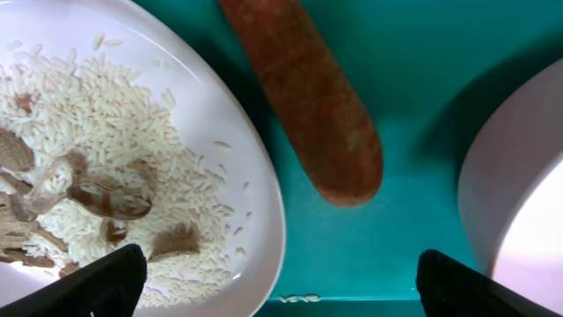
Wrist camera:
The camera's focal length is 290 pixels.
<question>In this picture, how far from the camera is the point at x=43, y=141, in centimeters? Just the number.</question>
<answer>11</answer>
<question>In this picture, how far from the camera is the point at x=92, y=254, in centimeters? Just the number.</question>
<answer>13</answer>
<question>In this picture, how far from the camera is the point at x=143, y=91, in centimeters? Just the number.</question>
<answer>11</answer>
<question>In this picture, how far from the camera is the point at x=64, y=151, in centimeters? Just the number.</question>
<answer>11</answer>
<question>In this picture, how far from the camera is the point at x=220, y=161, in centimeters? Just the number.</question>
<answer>12</answer>
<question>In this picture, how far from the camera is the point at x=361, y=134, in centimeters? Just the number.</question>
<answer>9</answer>
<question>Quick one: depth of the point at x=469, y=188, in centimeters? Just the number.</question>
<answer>11</answer>
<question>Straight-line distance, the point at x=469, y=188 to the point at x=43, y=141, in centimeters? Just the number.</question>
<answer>17</answer>
